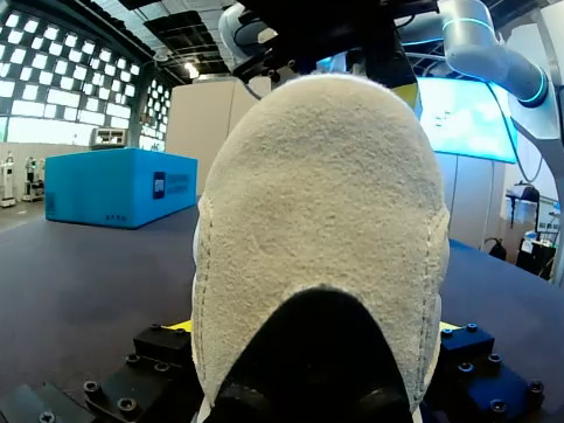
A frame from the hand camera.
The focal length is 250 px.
Q1. The spot at (285, 268) is how far from the camera? Tell me briefly.
A1. I'd say 6.2 centimeters.

Q2. If you measured straight from the spot at (378, 69) to the spot at (175, 77) with a ruler, what would you get? Tell me briefly.
A2. About 743.3 centimeters.

Q3. does the spot at (411, 154) sit closer to the lens than the spot at (378, 69) does
A3. Yes.

Q4. Say the depth of the spot at (179, 83). Tell me briefly.
A4. I'd say 584.6 centimeters.

Q5. does the spot at (218, 202) exceed 5 centimeters in distance from the camera
A5. Yes.

Q6. how far away is the spot at (380, 160) from the camera in this shot
Tell me briefly.
A6. About 6.2 centimeters.

